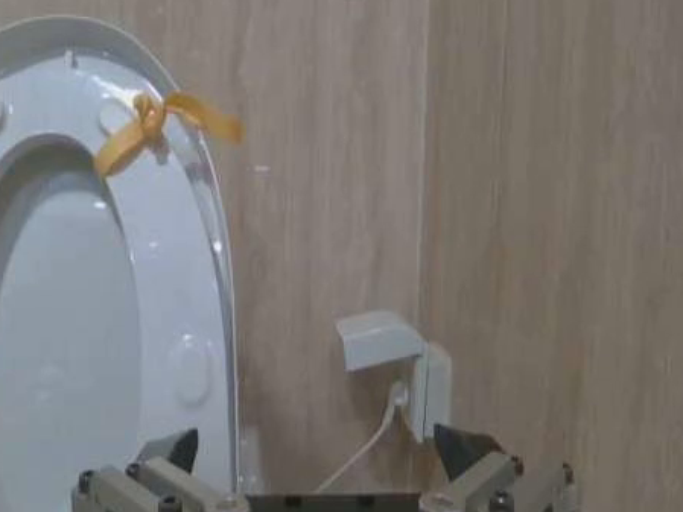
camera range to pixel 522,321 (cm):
53.2
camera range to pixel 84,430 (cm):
47.4
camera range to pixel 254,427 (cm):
74.4
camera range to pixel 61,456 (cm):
46.6
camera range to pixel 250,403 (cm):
74.8
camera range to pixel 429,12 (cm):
80.8
